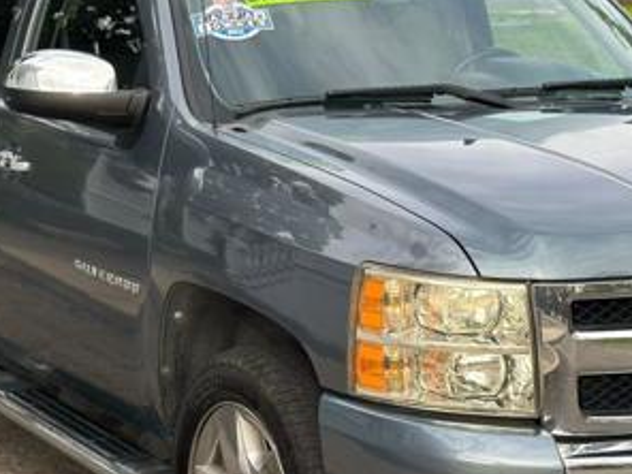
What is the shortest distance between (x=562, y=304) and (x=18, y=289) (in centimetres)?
228

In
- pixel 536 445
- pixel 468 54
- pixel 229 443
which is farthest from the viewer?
pixel 468 54

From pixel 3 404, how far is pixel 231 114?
1.37 metres

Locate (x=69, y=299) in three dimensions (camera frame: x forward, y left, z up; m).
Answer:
(5.20, 0.72, -0.19)

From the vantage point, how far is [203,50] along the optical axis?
500 cm

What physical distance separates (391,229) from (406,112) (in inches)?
39.9

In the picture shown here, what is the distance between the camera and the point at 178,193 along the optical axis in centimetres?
465

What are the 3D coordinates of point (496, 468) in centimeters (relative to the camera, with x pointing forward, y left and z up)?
(373, -38, -49)

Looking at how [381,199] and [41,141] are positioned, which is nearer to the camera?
[381,199]

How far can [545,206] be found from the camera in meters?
3.96

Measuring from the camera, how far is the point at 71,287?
517cm

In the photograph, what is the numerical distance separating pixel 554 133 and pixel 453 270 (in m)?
0.97

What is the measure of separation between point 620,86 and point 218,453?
1.80m

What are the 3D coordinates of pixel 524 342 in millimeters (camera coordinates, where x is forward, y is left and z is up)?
(3782, -451, -229)

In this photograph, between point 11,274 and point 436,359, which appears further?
point 11,274

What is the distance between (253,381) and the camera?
4221 millimetres

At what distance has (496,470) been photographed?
147 inches

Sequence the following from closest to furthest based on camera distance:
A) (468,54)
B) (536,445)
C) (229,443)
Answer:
(536,445)
(229,443)
(468,54)

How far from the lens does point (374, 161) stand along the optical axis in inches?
169

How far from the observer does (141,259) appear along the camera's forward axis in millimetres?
4765

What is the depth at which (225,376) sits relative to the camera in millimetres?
4334

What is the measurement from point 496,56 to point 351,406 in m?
1.75

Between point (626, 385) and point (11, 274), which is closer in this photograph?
point (626, 385)
